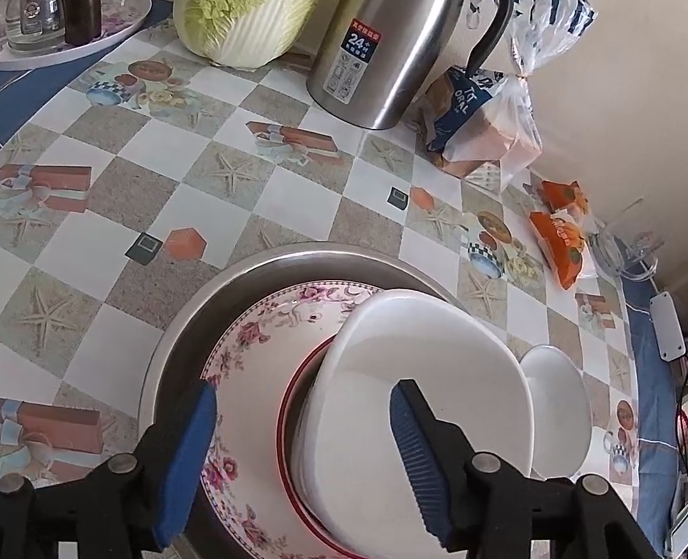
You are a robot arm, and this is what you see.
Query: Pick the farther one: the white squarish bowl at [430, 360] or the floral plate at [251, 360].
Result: the floral plate
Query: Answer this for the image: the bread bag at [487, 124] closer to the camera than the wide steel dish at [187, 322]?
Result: nope
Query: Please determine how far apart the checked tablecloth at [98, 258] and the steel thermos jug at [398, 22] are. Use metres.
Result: 0.35 m
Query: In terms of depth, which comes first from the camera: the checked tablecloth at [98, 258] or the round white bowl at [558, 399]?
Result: the checked tablecloth
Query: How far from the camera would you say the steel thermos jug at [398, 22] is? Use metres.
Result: 0.33 m
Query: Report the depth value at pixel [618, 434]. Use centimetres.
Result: 37 cm
